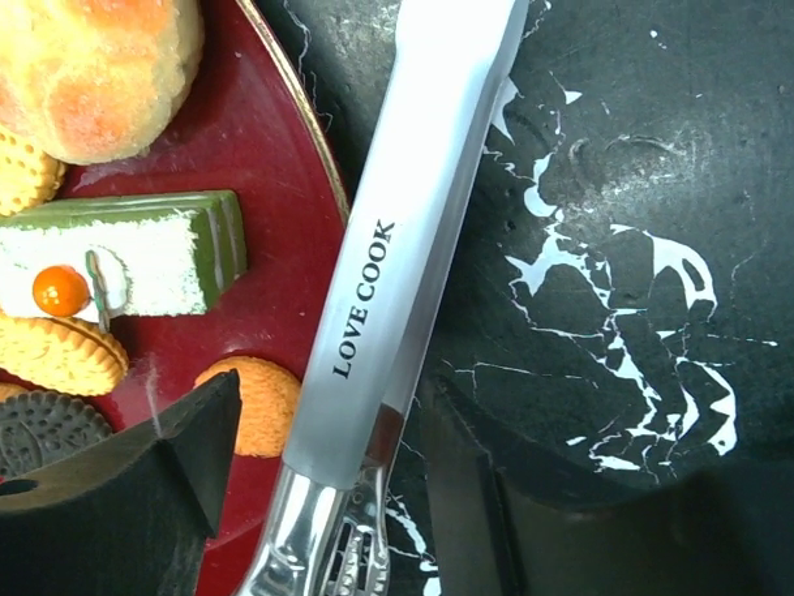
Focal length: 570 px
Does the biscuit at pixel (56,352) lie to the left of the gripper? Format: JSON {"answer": true}
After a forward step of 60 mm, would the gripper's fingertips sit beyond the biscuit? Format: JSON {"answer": true}
